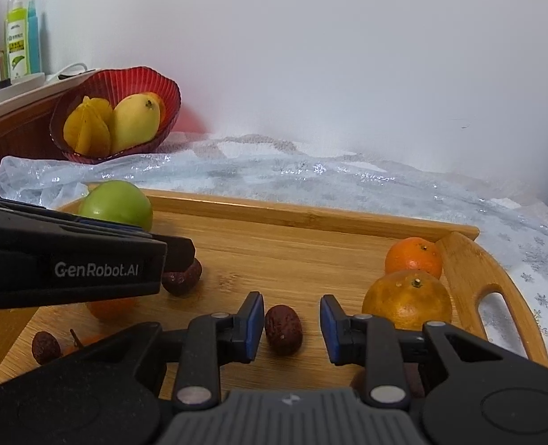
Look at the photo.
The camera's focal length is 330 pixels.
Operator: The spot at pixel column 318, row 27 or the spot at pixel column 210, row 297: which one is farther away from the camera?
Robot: The spot at pixel column 318, row 27.
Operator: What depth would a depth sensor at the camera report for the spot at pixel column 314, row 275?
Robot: 23.7 centimeters.
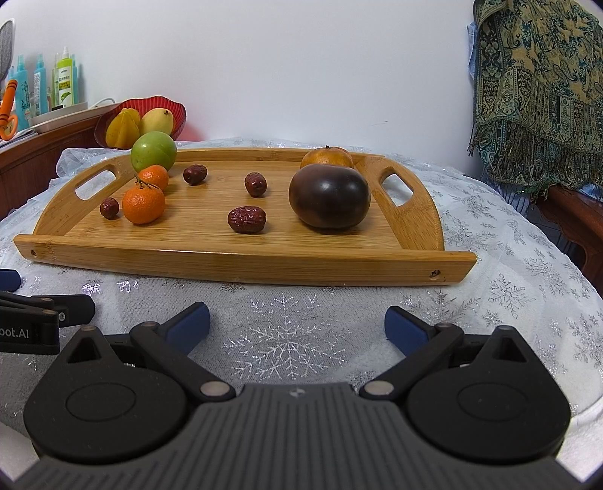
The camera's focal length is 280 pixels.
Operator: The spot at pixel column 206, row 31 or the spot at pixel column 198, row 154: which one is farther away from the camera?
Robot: The spot at pixel column 206, row 31.
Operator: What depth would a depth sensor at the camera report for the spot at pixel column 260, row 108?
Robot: 63.1 centimeters.
